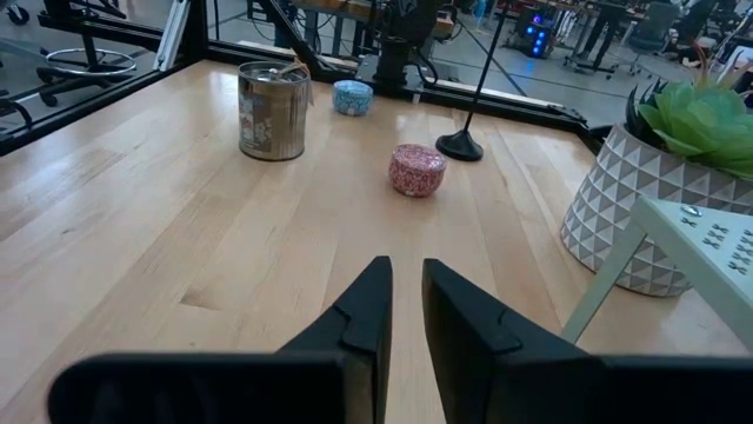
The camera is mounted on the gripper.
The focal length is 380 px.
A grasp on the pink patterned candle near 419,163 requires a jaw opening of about 59 mm.
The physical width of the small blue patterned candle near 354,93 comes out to 59 mm.
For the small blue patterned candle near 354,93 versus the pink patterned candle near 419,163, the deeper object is the small blue patterned candle.
